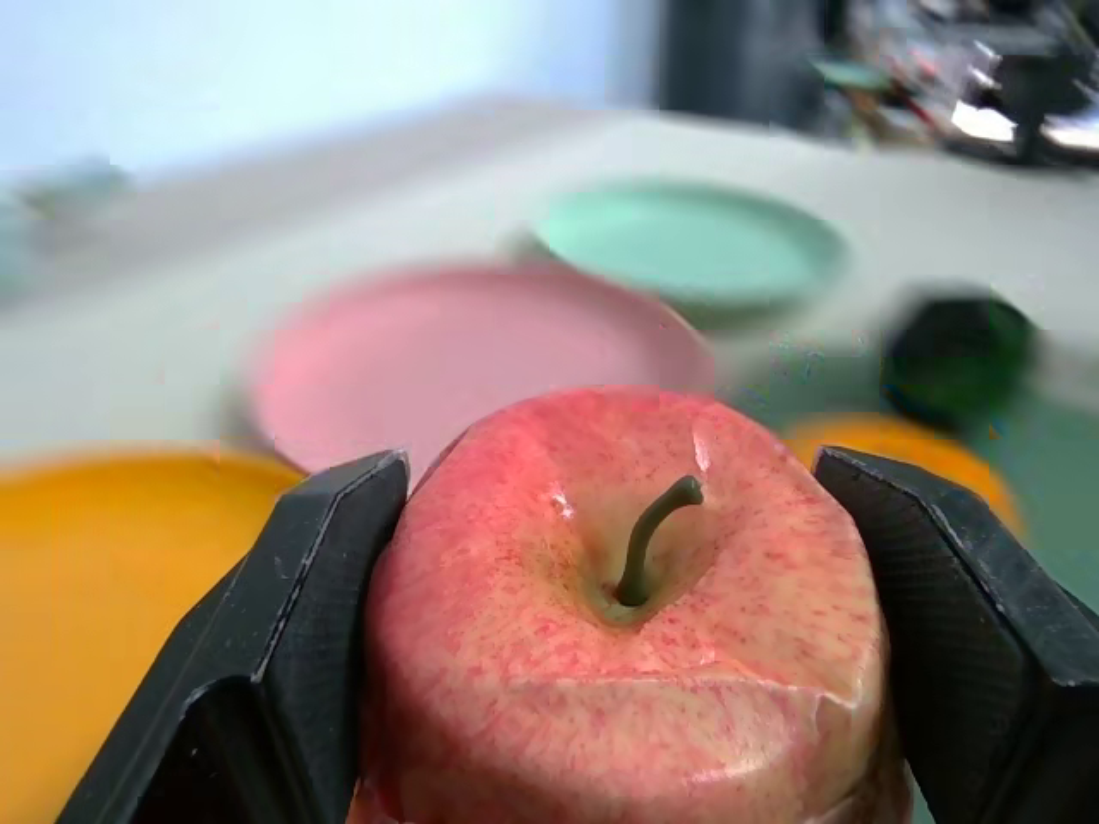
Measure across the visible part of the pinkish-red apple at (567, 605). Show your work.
Real size ≈ 5.3 cm
Opposite edges: (366, 605), (876, 605)
Size in the image = 876 − 366 = 510 px
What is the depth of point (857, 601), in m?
0.069
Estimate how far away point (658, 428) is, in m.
0.092
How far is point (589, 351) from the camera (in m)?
0.327
